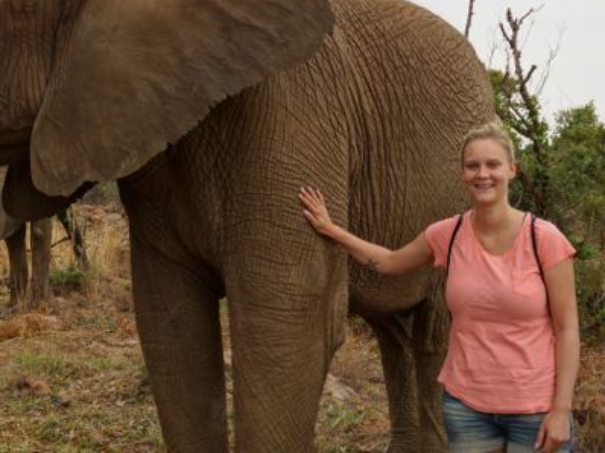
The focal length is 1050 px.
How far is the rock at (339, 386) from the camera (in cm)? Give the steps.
Endpoints: (325, 380), (357, 401)
Physical size ~ 25.2 cm
Size in the image = sqrt((357 - 325)**2 + (401 - 380)**2) = 38 px
Distance = focal length * physical size / size in the image = 1050 * 25.2 / 38 = 696.3 cm
